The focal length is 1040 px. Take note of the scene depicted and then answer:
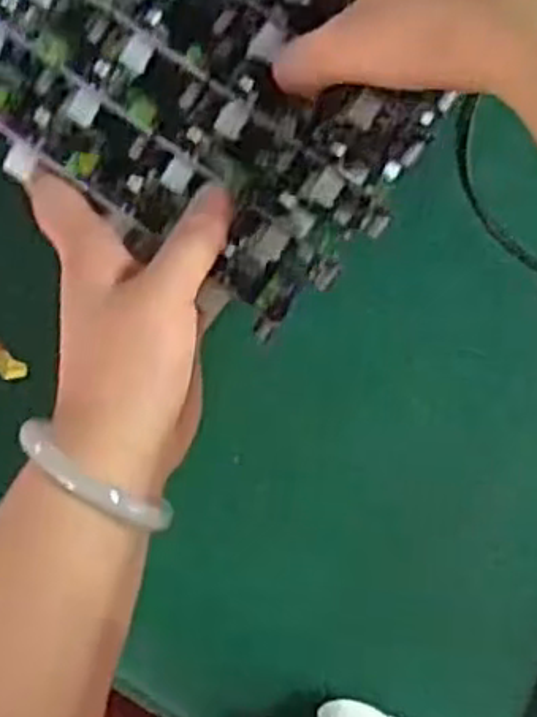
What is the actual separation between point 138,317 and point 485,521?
0.269 meters

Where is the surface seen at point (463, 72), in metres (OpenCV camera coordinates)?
(0.068, -0.101, 0.368)

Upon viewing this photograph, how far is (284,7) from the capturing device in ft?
1.420

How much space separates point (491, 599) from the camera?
1.864 feet

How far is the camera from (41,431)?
0.384 meters

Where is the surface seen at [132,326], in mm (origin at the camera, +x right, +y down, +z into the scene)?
(-51, -12, 386)

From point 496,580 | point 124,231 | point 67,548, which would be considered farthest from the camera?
point 496,580

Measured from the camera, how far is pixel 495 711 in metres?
0.560

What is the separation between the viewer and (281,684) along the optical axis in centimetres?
58.6

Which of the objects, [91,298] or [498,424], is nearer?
[91,298]

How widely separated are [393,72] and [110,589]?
22.0 centimetres

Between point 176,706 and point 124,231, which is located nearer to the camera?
point 124,231

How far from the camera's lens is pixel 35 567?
1.230ft

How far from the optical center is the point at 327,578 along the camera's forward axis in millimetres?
591

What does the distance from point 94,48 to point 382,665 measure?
361 millimetres

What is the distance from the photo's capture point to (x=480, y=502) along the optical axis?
0.572 metres

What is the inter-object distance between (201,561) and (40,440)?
23.0 centimetres

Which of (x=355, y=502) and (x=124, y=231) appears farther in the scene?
(x=355, y=502)

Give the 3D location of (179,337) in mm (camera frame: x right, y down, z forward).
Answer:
(-33, -8, 388)

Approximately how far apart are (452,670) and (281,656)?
95mm

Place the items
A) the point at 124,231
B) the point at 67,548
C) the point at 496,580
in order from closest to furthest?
the point at 67,548, the point at 124,231, the point at 496,580

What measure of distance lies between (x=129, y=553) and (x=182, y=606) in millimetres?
208

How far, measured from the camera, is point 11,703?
363mm
